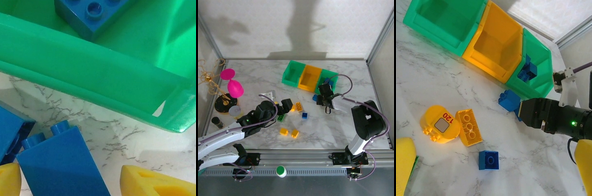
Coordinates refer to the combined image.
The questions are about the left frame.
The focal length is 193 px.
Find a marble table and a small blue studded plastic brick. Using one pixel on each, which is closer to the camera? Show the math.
Marble table: pixel (187, 152), depth ≈ 11.8 cm
Small blue studded plastic brick: pixel (56, 162), depth ≈ 8.6 cm
Depths: 8.6 < 11.8
Answer: small blue studded plastic brick
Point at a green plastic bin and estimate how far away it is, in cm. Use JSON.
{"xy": [74, 74], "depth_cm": 8.5}
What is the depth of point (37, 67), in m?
0.086
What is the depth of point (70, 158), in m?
0.086
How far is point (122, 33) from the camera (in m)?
0.124
